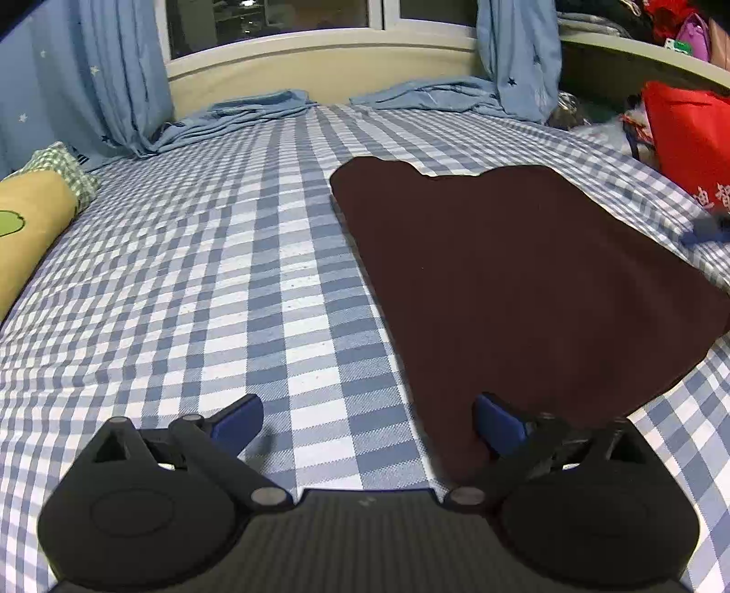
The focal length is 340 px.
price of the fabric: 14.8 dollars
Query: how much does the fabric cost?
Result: 14.8 dollars
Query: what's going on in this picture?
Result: a black gripper with blue-tipped fingers is reaching over a bed with a checked sheet, where a dark brown piece of cloth is spread out.
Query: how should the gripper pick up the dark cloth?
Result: pinch it gently by an edge and lift slowly so it doesn't drag the sheet along.
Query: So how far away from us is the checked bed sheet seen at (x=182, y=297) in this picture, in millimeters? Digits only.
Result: 271
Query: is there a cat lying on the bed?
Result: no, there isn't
